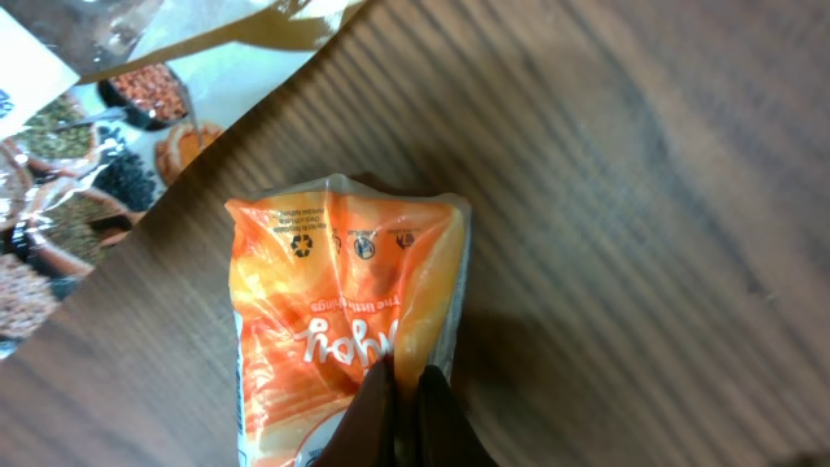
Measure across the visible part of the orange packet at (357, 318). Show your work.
Physical size ≈ 4.9 cm
Opposite edges: (236, 324), (459, 314)
Size in pixels = √((459 − 236)² + (324 − 314)²) = 223 px
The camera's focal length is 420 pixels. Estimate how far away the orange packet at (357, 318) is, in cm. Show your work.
Depth = focal length × physical size / size in pixels = 420 × 4.9 / 223 = 9.2 cm
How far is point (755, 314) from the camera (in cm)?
9.6
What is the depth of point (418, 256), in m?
0.08
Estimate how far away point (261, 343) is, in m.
0.09
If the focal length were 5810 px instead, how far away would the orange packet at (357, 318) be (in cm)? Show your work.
Depth = focal length × physical size / size in pixels = 5810 × 4.9 / 223 = 127.7 cm
